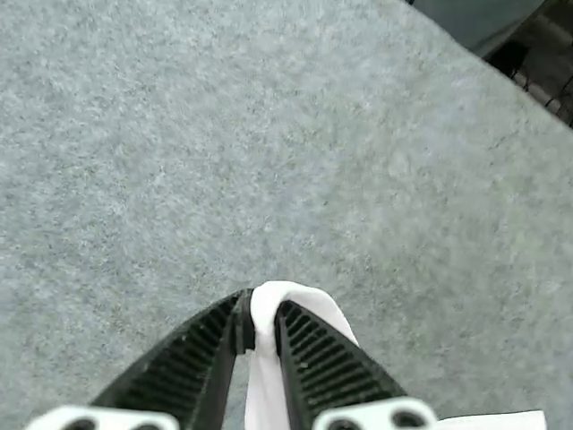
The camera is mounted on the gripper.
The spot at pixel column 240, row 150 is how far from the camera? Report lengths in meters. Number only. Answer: 0.258
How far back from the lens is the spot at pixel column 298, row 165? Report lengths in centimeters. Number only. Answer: 26.3
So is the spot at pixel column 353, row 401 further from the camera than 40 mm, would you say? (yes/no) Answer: yes
